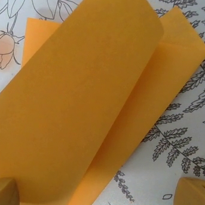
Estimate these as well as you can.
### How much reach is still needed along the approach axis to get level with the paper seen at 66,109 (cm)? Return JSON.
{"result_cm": 0.7}

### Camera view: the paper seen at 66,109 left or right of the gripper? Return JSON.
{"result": "left"}

